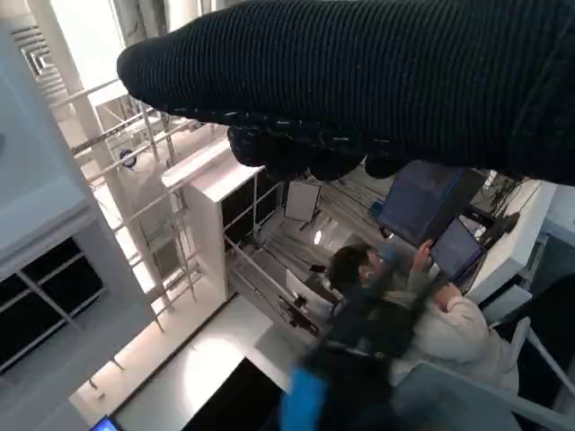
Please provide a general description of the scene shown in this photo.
The photo is a tilted view of an indoor workspace with pale structures, railings and bright lighting. A person with dark hair and a light-coloured top is near some dark screens, holding a tablet-like device. A dark, ribbed object fills much of the upper part of the view, and a blurred dark object with a blue part appears near the bottom.
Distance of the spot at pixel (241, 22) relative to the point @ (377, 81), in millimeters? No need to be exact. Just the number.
28
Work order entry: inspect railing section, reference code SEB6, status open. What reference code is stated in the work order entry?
The reference code stated in the entry is SEB6.
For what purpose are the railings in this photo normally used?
Railings are normally used to keep people from falling or to mark off an area.
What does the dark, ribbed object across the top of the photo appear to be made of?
Ribbed black fabric or rubber.
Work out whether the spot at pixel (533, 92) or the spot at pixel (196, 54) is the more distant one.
spot at pixel (196, 54)
